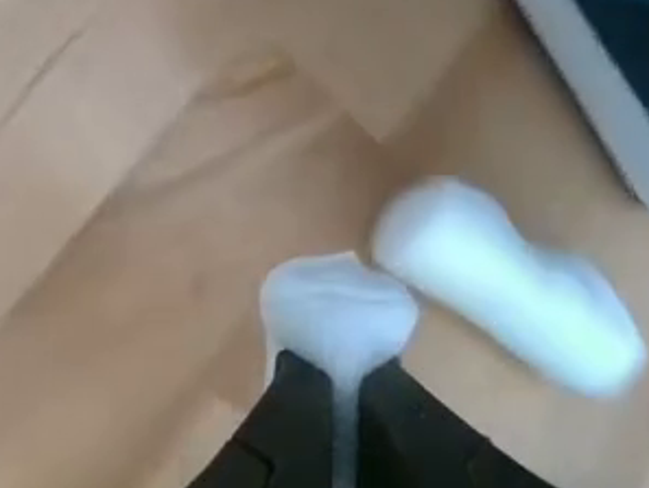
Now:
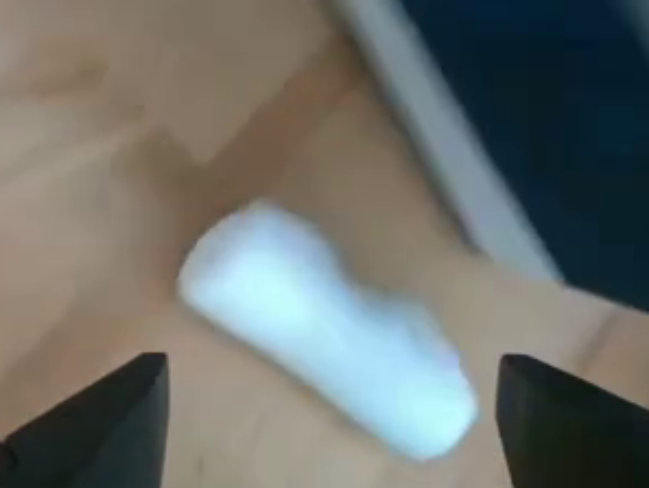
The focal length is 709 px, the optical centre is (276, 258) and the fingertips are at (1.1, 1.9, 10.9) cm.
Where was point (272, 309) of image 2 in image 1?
[460, 268]
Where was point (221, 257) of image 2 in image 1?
[414, 226]
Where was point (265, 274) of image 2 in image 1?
[455, 240]
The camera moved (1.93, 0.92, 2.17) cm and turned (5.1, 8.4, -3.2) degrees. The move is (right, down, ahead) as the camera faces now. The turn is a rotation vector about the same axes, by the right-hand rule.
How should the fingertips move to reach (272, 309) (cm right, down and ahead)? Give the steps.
Same point in image 1: (460, 268)
Lens distortion: small
With the camera's turn undone = (460, 268) rotated by (-5.1, -8.4, 3.2) degrees = (351, 338)
Disparity in x = 351 - 272 = 79 px
Pixels from centre = 351 - 276 = 75 px
Depth = (focal length × move right - pixels from centre × move ahead) / disparity = (709 × 1.93 - 75 × 2.17) / 79 = (1368.37 - 162.75) / 79 = 1205.62 / 79 = 15.3 cm
Right of the camera = (x - centre x) × depth / focal length = (272 - 276) × 15.3 / 709 = -0.1 cm
Down from the camera = (y - centre y) × depth / focal length = (309 - 258) × 15.3 / 709 = 1.1 cm
Offset = (right, down, depth) - fingertips = (-0.1, 1.1, 15.3) - (1.1, 1.9, 10.9) = (-1.2, -0.8, 4.4) cm
Is that point where the fingertips would close? no
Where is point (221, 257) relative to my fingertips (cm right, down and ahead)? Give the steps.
Same point in image 1: (414, 226)
Lens distortion: small
With the camera's turn undone = (414, 226) rotated by (-5.1, -8.4, 3.2) degrees = (308, 294)
Disparity in x = 308 - 221 = 87 px
Pixels from centre = 308 - 276 = 32 px
Depth = (focal length × move right - pixels from centre × move ahead) / disparity = (709 × 1.93 - 32 × 2.17) / 87 = (1368.37 - 69.44) / 87 = 1298.93 / 87 = 14.9 cm
Right of the camera = (x - centre x) × depth / focal length = (221 - 276) × 14.9 / 709 = -1.2 cm
Down from the camera = (y - centre y) × depth / focal length = (257 - 258) × 14.9 / 709 = 0.0 cm
Offset = (right, down, depth) - fingertips = (-1.2, 0.0, 14.9) - (1.1, 1.9, 10.9) = (-2.3, -1.9, 4.0) cm
Is that point where the fingertips would close? no
